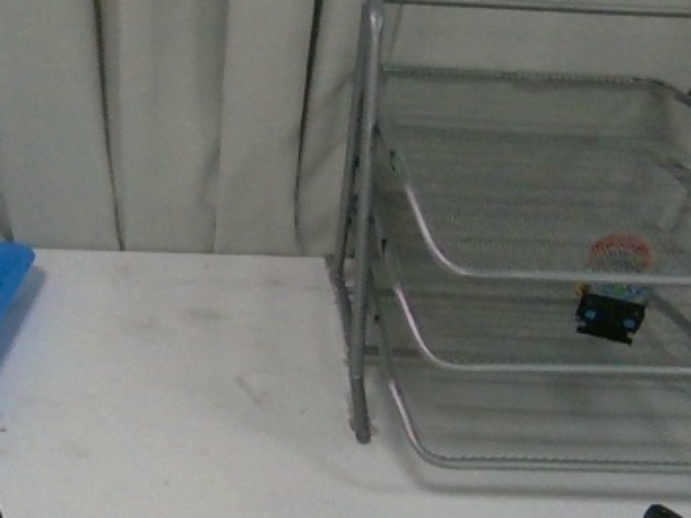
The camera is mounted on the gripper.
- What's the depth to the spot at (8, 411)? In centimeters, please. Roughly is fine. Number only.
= 51
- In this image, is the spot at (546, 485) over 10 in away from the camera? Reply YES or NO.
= YES
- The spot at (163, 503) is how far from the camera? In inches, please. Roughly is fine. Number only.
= 18
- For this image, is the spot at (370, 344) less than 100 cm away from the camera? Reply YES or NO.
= YES
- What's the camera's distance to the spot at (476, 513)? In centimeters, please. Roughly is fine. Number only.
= 48
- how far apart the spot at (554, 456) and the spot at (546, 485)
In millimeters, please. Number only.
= 33
